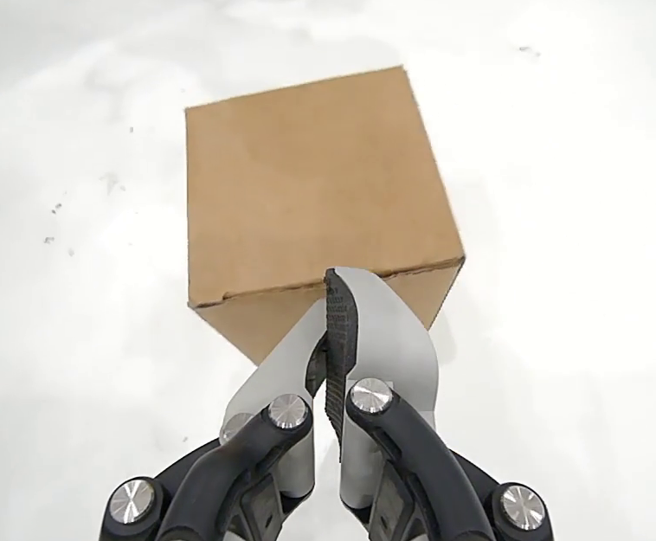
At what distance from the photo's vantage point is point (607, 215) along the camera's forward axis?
20.8 centimetres

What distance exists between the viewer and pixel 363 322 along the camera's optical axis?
3.71 inches

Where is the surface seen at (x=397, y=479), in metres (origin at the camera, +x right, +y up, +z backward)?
(0.011, -0.037, -0.072)

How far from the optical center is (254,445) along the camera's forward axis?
7.9cm

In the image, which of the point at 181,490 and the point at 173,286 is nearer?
the point at 181,490

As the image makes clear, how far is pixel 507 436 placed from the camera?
17.0 centimetres

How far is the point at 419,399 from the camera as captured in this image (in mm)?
90

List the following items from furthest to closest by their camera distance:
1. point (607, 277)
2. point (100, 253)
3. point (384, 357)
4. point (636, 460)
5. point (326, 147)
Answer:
point (100, 253)
point (607, 277)
point (636, 460)
point (326, 147)
point (384, 357)

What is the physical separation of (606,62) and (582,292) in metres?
0.161

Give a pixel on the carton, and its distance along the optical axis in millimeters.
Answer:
(317,191), 133 millimeters

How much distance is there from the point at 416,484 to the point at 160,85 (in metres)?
0.295

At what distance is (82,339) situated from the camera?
0.689 feet

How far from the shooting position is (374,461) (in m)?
0.079

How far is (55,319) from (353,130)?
0.182 m

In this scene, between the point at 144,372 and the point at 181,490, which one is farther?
the point at 144,372

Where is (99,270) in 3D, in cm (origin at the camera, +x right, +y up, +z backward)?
(-12.5, -0.1, -22.6)

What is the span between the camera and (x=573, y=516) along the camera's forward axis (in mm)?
154

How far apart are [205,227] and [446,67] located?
0.206 m
